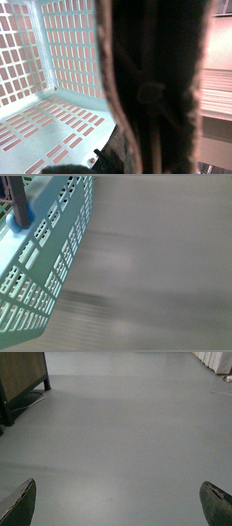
Between the surface at (x=87, y=523) and the surface at (x=30, y=512), the nearer to the camera turns out to be the surface at (x=30, y=512).
Of the surface at (x=11, y=426) and the surface at (x=231, y=515), the lower depth value goes to the surface at (x=231, y=515).
From where the picture was taken, the surface at (x=115, y=497) is about 75.7 centimetres away.
